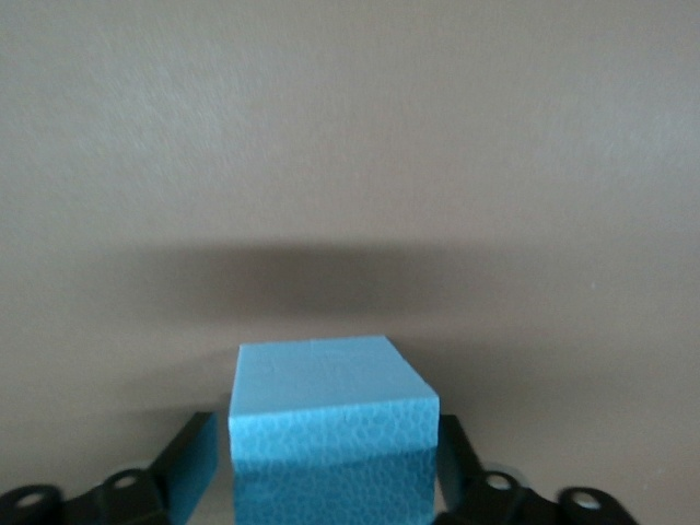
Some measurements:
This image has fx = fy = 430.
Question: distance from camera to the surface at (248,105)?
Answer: 0.151 m.

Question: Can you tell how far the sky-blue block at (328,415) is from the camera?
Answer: 0.121 m.

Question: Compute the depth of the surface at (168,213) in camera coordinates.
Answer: 0.153 m.

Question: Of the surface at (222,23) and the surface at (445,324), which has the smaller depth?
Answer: The surface at (222,23).

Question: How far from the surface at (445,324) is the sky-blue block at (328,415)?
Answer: 0.082 m.

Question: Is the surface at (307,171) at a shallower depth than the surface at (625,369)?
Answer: Yes.

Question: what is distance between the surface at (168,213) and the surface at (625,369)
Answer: 0.223 m.

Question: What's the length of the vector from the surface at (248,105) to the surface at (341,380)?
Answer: 0.102 m.

